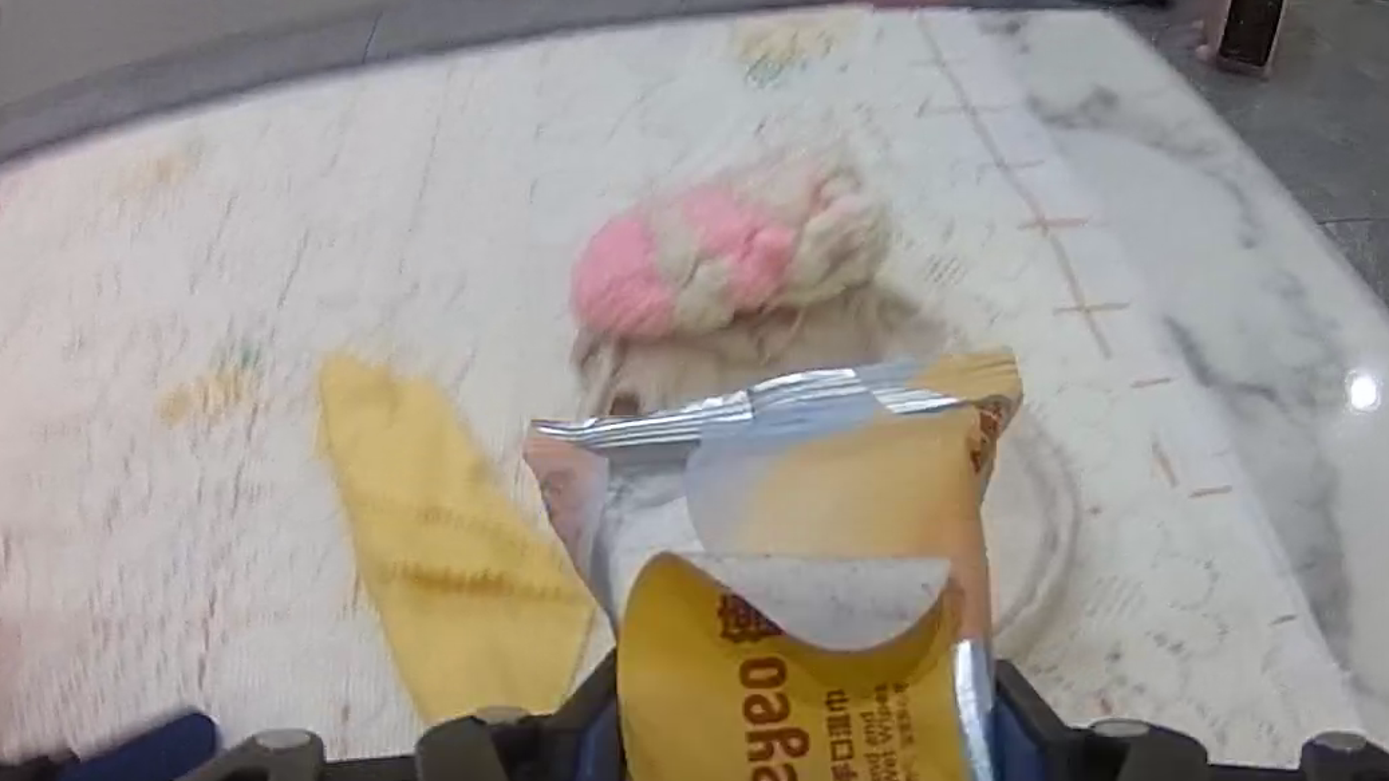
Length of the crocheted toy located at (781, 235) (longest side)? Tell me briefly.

The longest visible dimension of the crocheted toy located at (781, 235) is 91 mm.

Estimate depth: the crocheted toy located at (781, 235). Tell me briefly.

The camera is separated from the crocheted toy located at (781, 235) by 262 mm.

